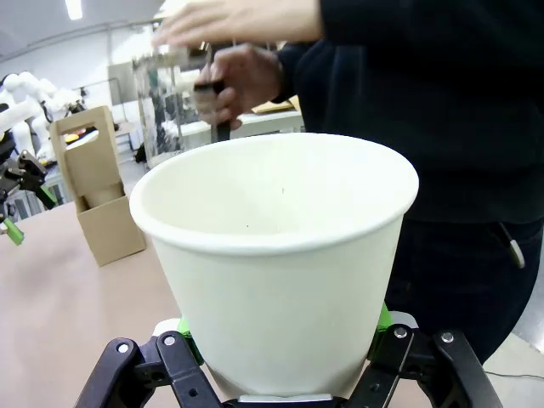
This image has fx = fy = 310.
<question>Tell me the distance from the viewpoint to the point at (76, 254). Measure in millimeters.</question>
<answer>456mm</answer>
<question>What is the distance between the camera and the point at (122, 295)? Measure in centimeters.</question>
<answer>35.4cm</answer>
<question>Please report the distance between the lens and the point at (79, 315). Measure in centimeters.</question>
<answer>32.0cm</answer>
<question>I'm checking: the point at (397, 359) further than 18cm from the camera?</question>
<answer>no</answer>
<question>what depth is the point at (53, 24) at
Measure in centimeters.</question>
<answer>362.2cm</answer>
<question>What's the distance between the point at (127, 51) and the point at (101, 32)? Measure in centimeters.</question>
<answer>68.9cm</answer>
